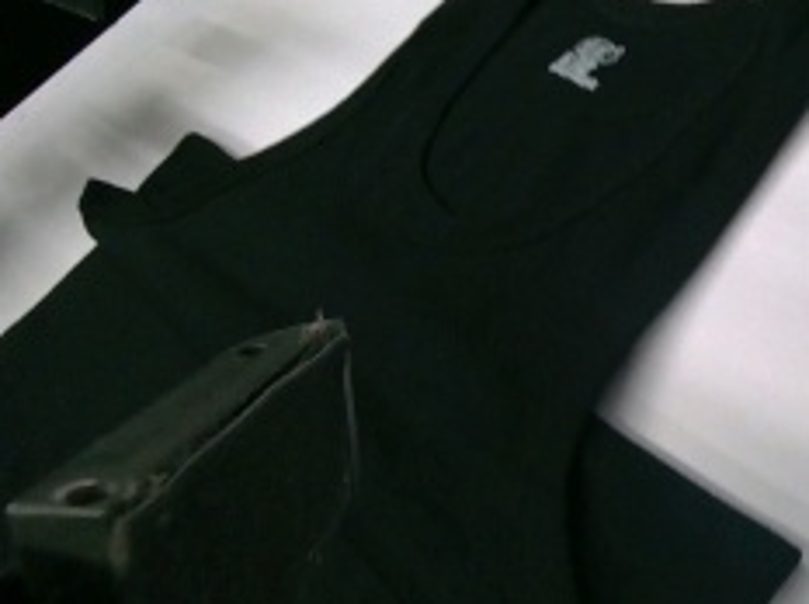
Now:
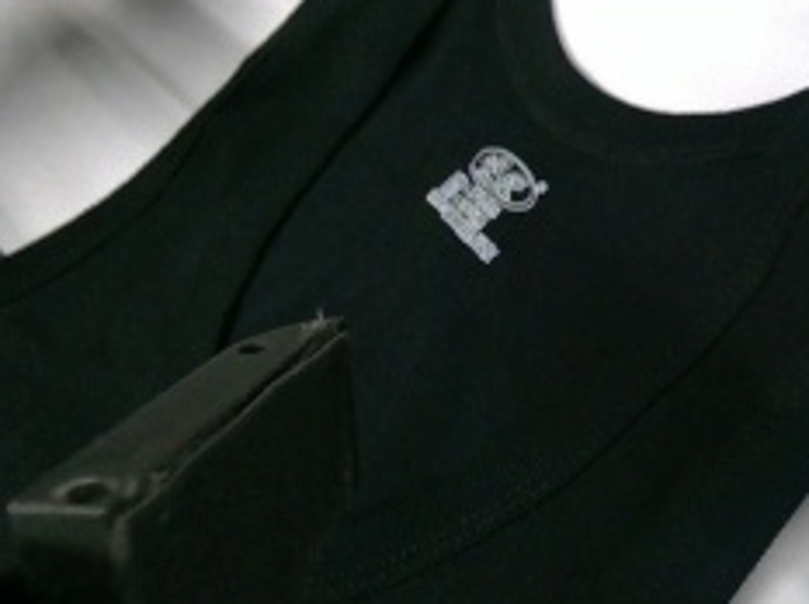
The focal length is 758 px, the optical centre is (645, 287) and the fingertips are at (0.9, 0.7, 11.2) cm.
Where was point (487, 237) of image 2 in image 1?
[590, 78]
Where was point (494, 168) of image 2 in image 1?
[590, 46]
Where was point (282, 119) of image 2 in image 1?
[449, 49]
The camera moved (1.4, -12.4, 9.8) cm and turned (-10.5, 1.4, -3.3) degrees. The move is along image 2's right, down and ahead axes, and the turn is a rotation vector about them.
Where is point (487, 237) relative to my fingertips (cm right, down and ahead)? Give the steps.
Same point in image 1: (590, 78)
Lens distortion: small
Without the rotation = (590, 78) rotated by (10.5, -1.4, 3.3) degrees = (584, -86)
Shift in y = -86 − 237 = -323 px
Pixels from centre = -86 − 287 = -373 px
Depth = (focal length × move down − pixels from centre × move ahead) / shift = (758 × (-12.4) − (-373) × 9.8) / (-323) = (-9399.2 − (-3655.4)) / (-323) = -5743.8 / (-323) = 17.8 cm
Right of the camera = (x − centre x) × depth / focal length = (487 − 645) × 17.8 / 758 = -3.7 cm
Down from the camera = (y − centre y) × depth / focal length = (237 − 287) × 17.8 / 758 = -1.2 cm
From the fingertips = (right, down, depth) − fingertips = (-3.7, -1.2, 17.8) − (0.9, 0.7, 11.2) = (-4.6, -1.9, 6.6) cm
Would the fingertips close on that exact spot? no
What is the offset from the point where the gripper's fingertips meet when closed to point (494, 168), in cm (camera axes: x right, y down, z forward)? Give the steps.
Same point in image 1: (590, 46)
Lens distortion: small
Without the rotation = (590, 46) rotated by (10.5, -1.4, 3.3) degrees = (585, -123)
Shift in y = -123 − 168 = -291 px
Pixels from centre = -123 − 287 = -410 px
Depth = (focal length × move down − pixels from centre × move ahead) / shift = (758 × (-12.4) − (-410) × 9.8) / (-291) = (-9399.2 − (-4018)) / (-291) = -5381.2 / (-291) = 18.5 cm
Right of the camera = (x − centre x) × depth / focal length = (494 − 645) × 18.5 / 758 = -3.7 cm
Down from the camera = (y − centre y) × depth / focal length = (168 − 287) × 18.5 / 758 = -2.9 cm
From the fingertips = (right, down, depth) − fingertips = (-3.7, -2.9, 18.5) − (0.9, 0.7, 11.2) = (-4.6, -3.6, 7.3) cm
Would the fingertips close on that exact spot? no
